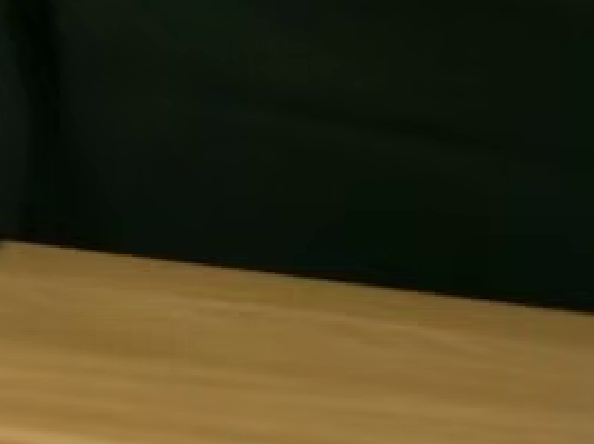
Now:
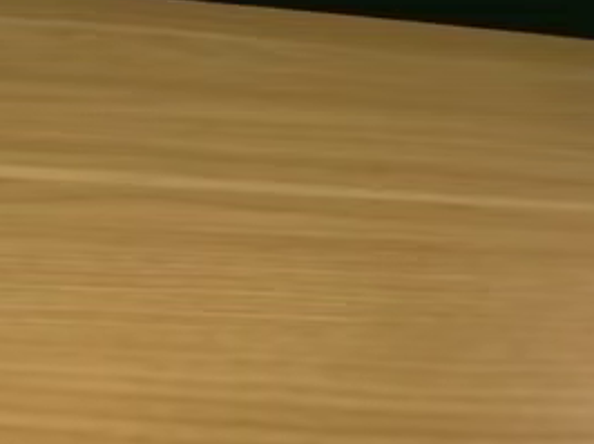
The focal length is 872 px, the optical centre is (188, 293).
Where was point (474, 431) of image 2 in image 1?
out of view
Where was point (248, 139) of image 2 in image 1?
[420, 436]
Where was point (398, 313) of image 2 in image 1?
out of view
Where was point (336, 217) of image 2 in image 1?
out of view
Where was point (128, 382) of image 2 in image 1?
out of view
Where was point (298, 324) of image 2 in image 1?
out of view
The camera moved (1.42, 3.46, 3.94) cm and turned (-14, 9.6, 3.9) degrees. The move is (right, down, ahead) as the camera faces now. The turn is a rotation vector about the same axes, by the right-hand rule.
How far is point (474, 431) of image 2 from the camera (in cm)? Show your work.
Match in image 1: out of view, so can't triangulate
Depth ≈ 31.0 cm
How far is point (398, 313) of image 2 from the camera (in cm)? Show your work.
Match in image 1: out of view, so can't triangulate
Depth ≈ 35.7 cm
